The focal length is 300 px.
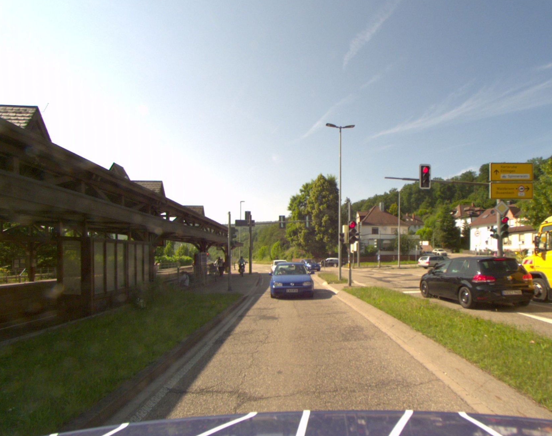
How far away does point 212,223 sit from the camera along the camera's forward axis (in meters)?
26.3

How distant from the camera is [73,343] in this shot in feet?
19.4

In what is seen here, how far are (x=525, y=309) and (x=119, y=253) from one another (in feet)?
40.2

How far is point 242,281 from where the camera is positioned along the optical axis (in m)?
21.8

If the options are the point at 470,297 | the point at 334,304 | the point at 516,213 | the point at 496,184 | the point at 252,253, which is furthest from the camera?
the point at 516,213

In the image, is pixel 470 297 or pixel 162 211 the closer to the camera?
pixel 470 297

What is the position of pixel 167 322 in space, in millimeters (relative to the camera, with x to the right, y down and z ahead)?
(-2663, 2622, 7586)

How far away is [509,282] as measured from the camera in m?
7.02

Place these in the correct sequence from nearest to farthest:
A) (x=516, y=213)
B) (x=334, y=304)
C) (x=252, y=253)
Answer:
1. (x=334, y=304)
2. (x=252, y=253)
3. (x=516, y=213)

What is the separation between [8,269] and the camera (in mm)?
30321

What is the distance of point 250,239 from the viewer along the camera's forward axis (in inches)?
1245

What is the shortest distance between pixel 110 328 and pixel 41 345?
58.4 inches

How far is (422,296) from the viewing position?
1019 centimetres

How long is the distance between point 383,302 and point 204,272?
12.3 meters

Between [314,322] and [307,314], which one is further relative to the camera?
[307,314]

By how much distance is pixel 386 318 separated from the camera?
22.3 feet

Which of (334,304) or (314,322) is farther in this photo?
(334,304)

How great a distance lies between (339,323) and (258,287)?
1085 cm

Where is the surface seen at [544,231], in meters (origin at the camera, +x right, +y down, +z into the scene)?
(8.03, 0.38, 8.25)

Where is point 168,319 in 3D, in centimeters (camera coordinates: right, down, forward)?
(-258, 249, 744)

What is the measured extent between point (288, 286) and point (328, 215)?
147 ft

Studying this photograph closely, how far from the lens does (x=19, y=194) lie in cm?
622

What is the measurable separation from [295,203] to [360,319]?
2129 inches
